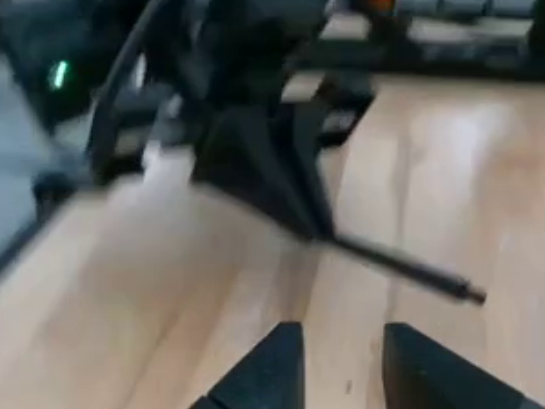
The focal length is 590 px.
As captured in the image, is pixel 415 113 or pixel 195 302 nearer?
pixel 195 302

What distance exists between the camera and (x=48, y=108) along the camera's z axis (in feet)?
1.111

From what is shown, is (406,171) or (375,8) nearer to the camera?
(406,171)

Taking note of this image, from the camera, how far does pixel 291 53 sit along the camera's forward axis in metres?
0.344

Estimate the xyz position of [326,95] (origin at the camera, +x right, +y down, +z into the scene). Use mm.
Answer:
(33, -66, 366)

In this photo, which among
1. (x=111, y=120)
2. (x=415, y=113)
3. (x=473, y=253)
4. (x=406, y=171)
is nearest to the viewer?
(x=111, y=120)

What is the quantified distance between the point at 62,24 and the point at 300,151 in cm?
15.4

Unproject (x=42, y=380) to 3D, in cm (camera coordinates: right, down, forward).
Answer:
(-11.3, 8.7, 28.5)

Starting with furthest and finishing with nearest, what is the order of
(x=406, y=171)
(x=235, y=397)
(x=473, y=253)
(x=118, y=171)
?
(x=406, y=171), (x=473, y=253), (x=118, y=171), (x=235, y=397)

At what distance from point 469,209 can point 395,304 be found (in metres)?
0.110

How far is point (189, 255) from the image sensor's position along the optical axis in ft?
1.189

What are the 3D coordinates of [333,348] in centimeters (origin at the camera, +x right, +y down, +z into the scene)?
(3.1, 7.3, 29.4)

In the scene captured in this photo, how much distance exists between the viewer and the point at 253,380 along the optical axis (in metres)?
0.077

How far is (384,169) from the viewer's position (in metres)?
0.438

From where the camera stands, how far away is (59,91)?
1.103 feet

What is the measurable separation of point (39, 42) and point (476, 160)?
0.309m

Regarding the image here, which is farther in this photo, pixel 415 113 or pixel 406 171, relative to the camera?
pixel 415 113

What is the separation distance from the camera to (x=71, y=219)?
1.316 ft

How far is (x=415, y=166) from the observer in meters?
0.441

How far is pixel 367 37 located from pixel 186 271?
1.228ft

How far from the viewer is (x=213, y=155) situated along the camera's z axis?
320mm

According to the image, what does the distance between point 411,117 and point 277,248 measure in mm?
212

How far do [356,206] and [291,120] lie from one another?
94mm
